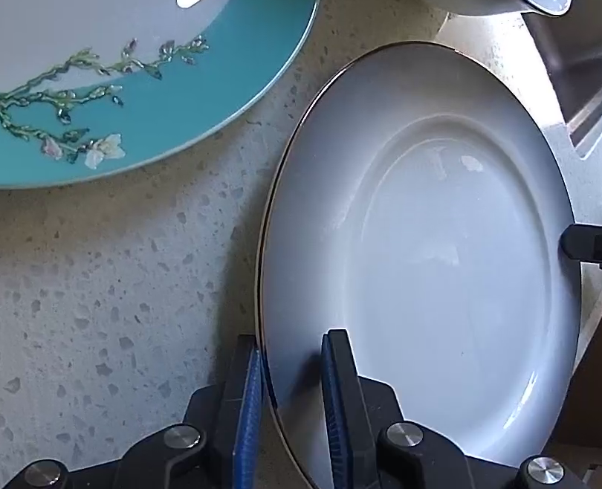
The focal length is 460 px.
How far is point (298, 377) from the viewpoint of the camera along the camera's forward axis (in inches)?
4.86

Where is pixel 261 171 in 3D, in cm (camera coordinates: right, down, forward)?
(-1.2, -2.3, 14.1)

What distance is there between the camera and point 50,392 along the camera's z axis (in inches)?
3.86

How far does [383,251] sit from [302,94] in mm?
61

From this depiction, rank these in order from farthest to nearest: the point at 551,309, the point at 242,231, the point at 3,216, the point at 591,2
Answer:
the point at 591,2 > the point at 551,309 > the point at 242,231 > the point at 3,216

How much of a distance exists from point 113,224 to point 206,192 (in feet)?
0.095

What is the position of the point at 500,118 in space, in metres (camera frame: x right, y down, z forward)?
(0.088, -0.055, 0.185)

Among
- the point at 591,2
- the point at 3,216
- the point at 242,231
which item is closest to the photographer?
the point at 3,216

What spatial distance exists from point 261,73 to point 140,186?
0.163 feet

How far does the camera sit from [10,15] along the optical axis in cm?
9.8

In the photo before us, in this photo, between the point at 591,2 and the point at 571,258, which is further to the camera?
the point at 591,2

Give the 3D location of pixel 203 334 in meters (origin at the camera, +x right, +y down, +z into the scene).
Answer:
(-0.027, 0.025, 0.124)

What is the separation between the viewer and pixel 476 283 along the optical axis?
6.93 inches

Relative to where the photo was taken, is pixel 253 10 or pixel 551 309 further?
pixel 551 309

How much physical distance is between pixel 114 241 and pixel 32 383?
1.69 inches

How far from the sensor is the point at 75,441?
10.0cm

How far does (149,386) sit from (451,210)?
0.127 meters

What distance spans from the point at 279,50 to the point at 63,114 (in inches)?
2.72

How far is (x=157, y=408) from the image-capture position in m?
0.113

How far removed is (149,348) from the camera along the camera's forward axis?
115 mm

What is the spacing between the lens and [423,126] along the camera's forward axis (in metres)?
0.165

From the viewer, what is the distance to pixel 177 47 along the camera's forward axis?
0.127 meters

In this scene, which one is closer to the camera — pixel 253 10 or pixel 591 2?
pixel 253 10
